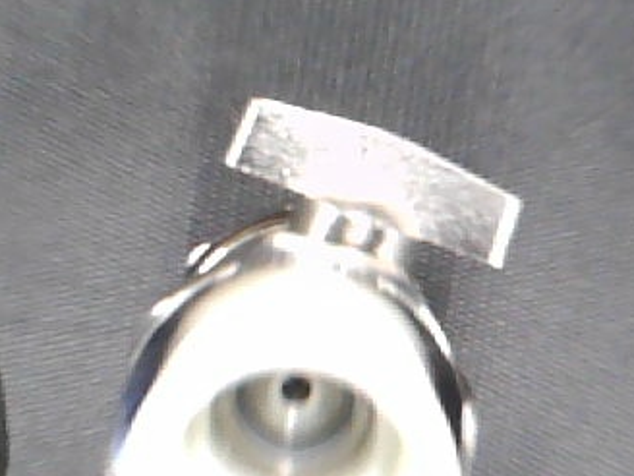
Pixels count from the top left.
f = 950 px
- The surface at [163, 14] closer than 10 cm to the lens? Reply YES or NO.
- NO
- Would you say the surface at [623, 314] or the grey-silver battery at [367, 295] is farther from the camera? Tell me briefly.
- No grey-silver battery in view, so I can't say.
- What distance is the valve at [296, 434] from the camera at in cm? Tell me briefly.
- Close to 15 cm.
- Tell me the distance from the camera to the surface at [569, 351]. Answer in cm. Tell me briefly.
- Its depth is about 22 cm.
